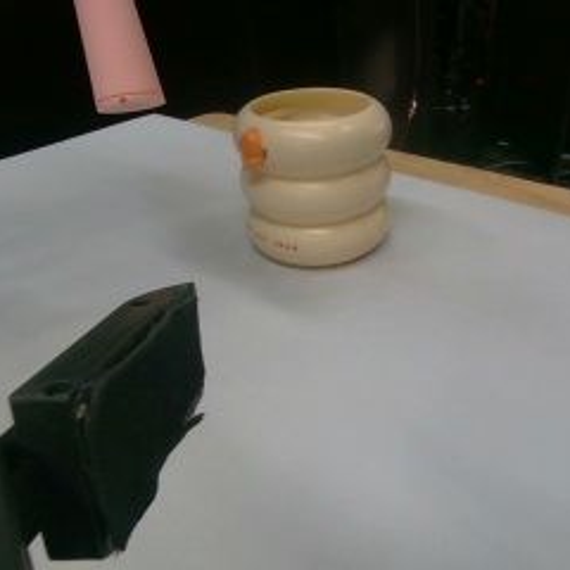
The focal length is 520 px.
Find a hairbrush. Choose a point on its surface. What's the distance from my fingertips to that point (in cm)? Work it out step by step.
Where the fingertips would meet: at (405, 314), depth ≈ 11.2 cm
Hairbrush: at (117, 55), depth ≈ 22.5 cm
Forward = object depth - fingertip depth = 22.5 - 11.2 = 11.3 cm
Right of the fingertips ≈ -11.7 cm
Down from the fingertips ≈ -10.7 cm
Distance = √(forward² + right² + down²) = √(11.3² + (-11.7)² + (-10.7)²) = 19.5 cm
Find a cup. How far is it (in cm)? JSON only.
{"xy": [317, 174], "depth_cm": 31.2}
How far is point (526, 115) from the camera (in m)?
1.896
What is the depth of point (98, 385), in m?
0.062
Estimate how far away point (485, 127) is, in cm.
210.6
